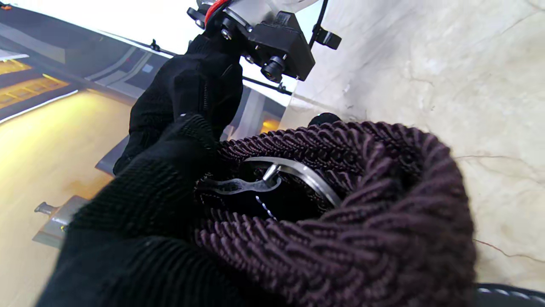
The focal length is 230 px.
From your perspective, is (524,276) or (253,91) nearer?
(524,276)

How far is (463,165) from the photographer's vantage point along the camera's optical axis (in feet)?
0.536

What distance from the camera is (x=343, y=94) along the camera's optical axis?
0.402 meters

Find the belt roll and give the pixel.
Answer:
[341, 239]

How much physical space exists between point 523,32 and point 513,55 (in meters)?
0.016

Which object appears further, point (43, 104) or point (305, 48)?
point (43, 104)

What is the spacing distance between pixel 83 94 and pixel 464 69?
84.7 centimetres

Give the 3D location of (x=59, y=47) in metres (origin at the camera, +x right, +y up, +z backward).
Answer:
(-0.716, 0.392, -0.793)

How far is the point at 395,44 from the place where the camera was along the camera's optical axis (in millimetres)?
293

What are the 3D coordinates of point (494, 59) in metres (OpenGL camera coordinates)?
(0.163, 0.073, -0.163)

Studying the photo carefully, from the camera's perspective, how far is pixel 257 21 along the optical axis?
180 millimetres

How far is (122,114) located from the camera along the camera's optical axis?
0.676m

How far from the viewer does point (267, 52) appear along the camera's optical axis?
174mm

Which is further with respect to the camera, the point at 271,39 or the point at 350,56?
the point at 350,56

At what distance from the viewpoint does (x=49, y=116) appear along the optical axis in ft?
1.809

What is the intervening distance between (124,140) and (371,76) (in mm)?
585

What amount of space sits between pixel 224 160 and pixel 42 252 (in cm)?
44.6

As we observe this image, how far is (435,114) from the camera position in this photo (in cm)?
20.0
